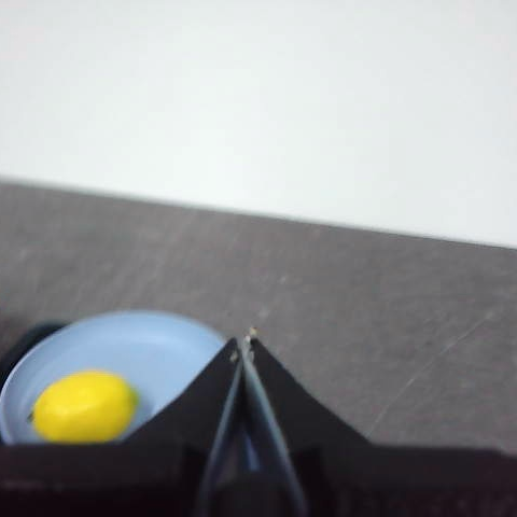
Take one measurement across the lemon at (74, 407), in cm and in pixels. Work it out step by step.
Physical size: about 7.5 cm
Edge pixels: (33, 407), (136, 407)
Apparent size = 136 - 33 = 103 px
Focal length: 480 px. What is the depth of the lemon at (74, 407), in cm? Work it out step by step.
Depth = focal length * physical size / apparent size = 480 * 7.5 / 103 = 35.0 cm
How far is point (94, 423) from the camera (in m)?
0.360
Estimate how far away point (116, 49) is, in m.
0.733
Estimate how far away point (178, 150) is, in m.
0.789
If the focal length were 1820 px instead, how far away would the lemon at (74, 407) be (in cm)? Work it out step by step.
Depth = focal length * physical size / apparent size = 1820 * 7.5 / 103 = 132.5 cm
